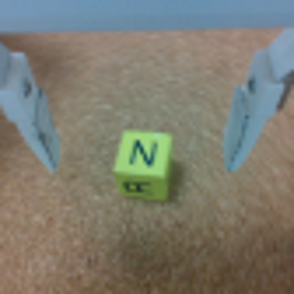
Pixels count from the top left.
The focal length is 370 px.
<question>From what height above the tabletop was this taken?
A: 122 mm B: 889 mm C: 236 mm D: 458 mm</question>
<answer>C</answer>
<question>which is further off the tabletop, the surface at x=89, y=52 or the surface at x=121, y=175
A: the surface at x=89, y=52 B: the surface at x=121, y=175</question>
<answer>B</answer>
